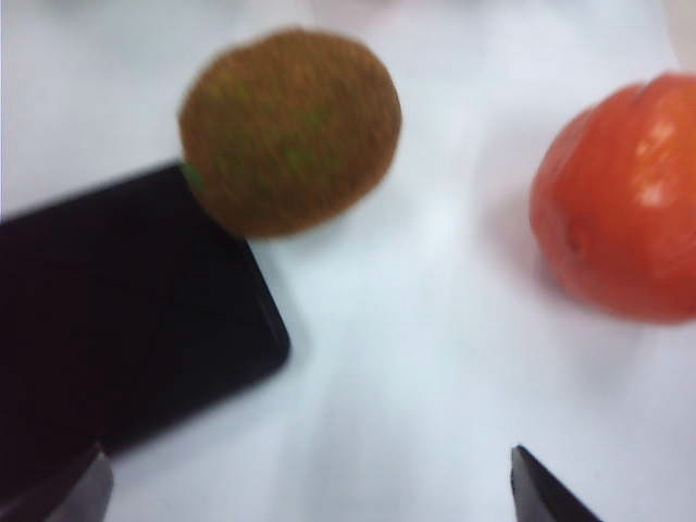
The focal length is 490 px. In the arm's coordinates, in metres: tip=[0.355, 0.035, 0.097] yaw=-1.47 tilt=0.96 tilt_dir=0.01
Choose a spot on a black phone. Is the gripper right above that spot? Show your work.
Black phone: pixel (138, 312)
Going straight down, the gripper lands at: (299, 458)
Offset right in the picture: about -0.053 m
Offset up in the picture: about 0.042 m
Picture right, in the arm's axes = (cos(yaw), sin(yaw)) = (cos(-1.47), sin(-1.47)) = (0.101, -0.995)
Picture up, in the arm's axes = (-sin(yaw), cos(yaw)) = (0.995, 0.101)
Move = offset right * picture right + offset up * picture up = -0.053 * (0.101, -0.995) + 0.042 * (0.995, 0.101) = (0.036, 0.057) m
New position = tip + move = (0.355, 0.035) + (0.036, 0.057) = (0.391, 0.092) m
Distance to move = sqrt(0.036^2 + 0.057^2) = 0.067 m
Lined up (within 0.02 m)? 0.067 >= 0.02, so no
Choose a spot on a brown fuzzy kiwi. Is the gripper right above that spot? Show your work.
Brown fuzzy kiwi: pixel (290, 119)
Going straight down, the gripper lands at: (299, 458)
Offset right in the picture: about -0.010 m
Offset up in the picture: about 0.081 m
Picture right, in the arm's axes = (cos(yaw), sin(yaw)) = (cos(-1.47), sin(-1.47)) = (0.101, -0.995)
Picture up, in the arm's axes = (-sin(yaw), cos(yaw)) = (0.995, 0.101)
Move = offset right * picture right + offset up * picture up = -0.010 * (0.101, -0.995) + 0.081 * (0.995, 0.101) = (0.080, 0.018) m
New position = tip + move = (0.355, 0.035) + (0.080, 0.018) = (0.435, 0.053) m
Distance to move = sqrt(0.080^2 + 0.018^2) = 0.082 m
Lined up (within 0.02 m)? 0.082 >= 0.02, so no
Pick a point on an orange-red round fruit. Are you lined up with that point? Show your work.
Orange-red round fruit: pixel (612, 206)
Going straight down, the gripper lands at: (299, 458)
Offset right in the picture: about 0.078 m
Offset up in the picture: about 0.064 m
Picture right, in the arm's axes = (cos(yaw), sin(yaw)) = (cos(-1.47), sin(-1.47)) = (0.101, -0.995)
Picture up, in the arm's axes = (-sin(yaw), cos(yaw)) = (0.995, 0.101)
Move = offset right * picture right + offset up * picture up = 0.078 * (0.101, -0.995) + 0.064 * (0.995, 0.101) = (0.072, -0.071) m
New position = tip + move = (0.355, 0.035) + (0.072, -0.071) = (0.427, -0.036) m
Distance to move = sqrt(0.072^2 + (-0.071)^2) = 0.101 m
Lined up (within 0.02 m)? 0.101 >= 0.02, so no
